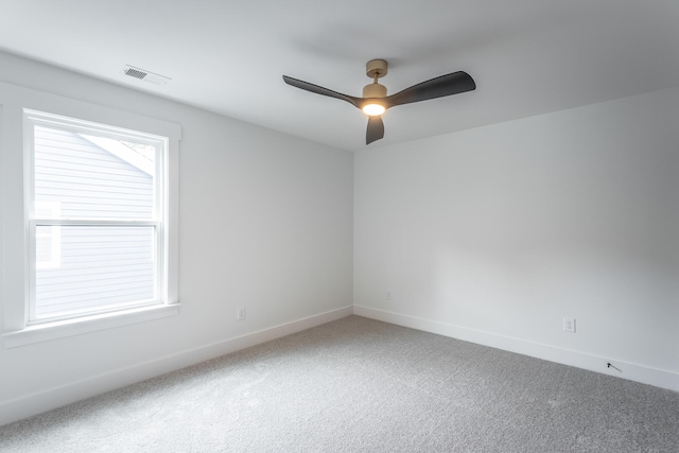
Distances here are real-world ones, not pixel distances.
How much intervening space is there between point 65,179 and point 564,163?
165 inches

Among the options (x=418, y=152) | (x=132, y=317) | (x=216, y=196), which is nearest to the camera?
(x=132, y=317)

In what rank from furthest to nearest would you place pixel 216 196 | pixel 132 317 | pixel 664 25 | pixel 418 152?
pixel 418 152
pixel 216 196
pixel 132 317
pixel 664 25

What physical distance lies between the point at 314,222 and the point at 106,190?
226 cm

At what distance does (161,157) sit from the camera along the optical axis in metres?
3.01

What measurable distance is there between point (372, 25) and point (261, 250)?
2533 mm

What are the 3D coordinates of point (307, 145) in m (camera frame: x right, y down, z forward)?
(-0.40, -1.00, 4.24)

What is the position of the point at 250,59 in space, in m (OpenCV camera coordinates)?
(-0.59, -1.10, 2.26)

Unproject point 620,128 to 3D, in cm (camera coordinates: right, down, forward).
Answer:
(239, -83, 291)

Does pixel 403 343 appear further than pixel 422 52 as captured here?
Yes

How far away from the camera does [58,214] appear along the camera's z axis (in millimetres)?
2477

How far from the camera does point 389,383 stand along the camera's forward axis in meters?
2.76

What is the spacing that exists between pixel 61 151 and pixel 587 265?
4.41 meters

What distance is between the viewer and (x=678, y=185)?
8.73ft

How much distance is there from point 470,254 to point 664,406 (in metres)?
1.89

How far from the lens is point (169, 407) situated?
238 centimetres

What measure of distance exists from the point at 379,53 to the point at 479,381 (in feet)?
8.58

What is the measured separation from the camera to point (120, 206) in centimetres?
279

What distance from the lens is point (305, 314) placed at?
4238mm

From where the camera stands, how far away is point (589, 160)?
3061 mm

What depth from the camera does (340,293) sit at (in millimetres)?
4727

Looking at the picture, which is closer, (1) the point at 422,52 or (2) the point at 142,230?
(1) the point at 422,52

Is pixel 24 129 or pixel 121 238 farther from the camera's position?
pixel 121 238
